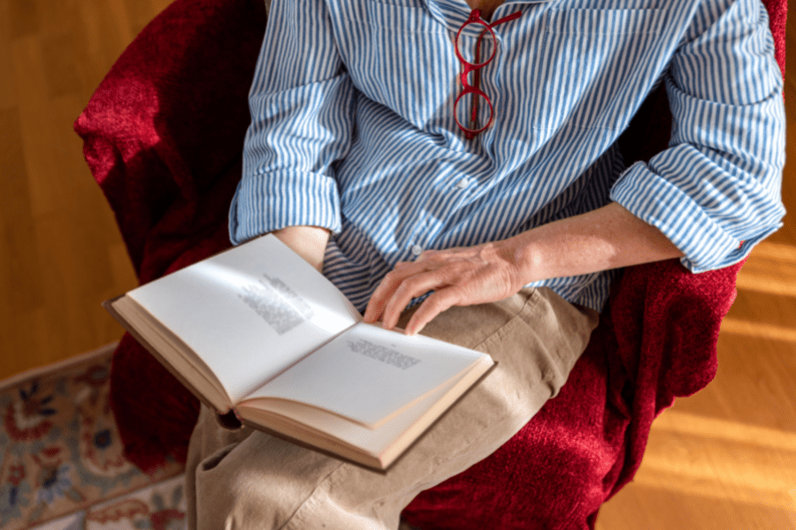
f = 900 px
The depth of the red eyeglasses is 0.904 metres.
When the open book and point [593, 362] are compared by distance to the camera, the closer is the open book.
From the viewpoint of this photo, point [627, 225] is 0.837 metres away.
